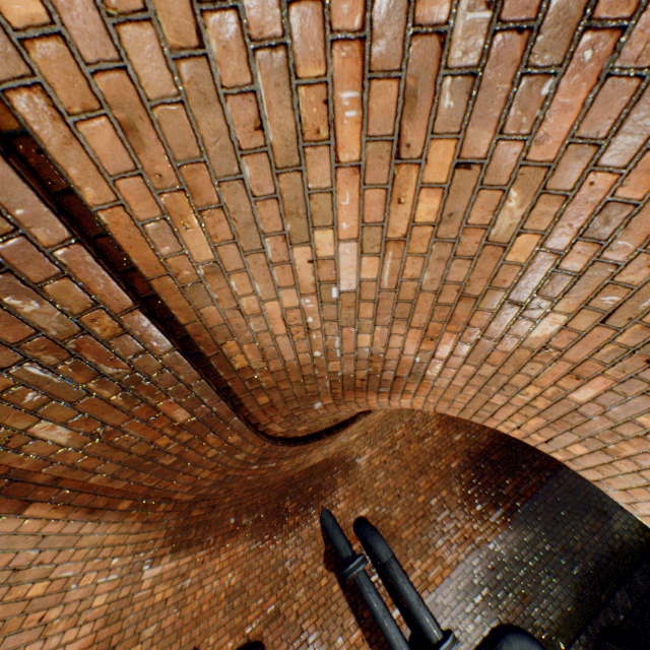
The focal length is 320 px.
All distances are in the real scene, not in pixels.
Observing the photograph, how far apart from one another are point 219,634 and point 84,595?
237 cm

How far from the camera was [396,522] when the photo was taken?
5.91 metres

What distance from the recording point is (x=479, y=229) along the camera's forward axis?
1.18 meters

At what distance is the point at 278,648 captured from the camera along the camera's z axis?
4.39 m

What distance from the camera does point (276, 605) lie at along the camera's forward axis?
4602mm

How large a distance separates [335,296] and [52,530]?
216 centimetres

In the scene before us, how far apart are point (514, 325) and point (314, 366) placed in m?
1.19

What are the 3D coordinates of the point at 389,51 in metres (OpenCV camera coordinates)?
(0.15, -0.66, 0.78)

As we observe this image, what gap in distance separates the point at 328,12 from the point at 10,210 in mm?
870

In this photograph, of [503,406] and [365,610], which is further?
[365,610]

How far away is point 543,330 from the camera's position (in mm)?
1522

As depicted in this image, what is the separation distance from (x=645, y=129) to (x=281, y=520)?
5.41m

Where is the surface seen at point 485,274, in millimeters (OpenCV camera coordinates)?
(671, -210, 1355)

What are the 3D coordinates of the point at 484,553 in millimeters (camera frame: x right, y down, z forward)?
(2851, 4064, 5793)

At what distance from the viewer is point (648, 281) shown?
114 centimetres

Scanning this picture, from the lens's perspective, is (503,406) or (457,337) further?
(503,406)

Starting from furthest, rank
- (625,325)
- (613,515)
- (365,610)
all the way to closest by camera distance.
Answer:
(613,515)
(365,610)
(625,325)

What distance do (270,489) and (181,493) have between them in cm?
203

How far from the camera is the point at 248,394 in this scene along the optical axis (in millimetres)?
2275

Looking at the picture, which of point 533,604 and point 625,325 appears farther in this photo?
point 533,604

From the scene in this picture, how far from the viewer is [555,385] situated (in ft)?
5.90

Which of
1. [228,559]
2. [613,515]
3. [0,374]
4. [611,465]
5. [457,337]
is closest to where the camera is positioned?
[0,374]

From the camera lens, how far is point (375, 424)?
202 inches
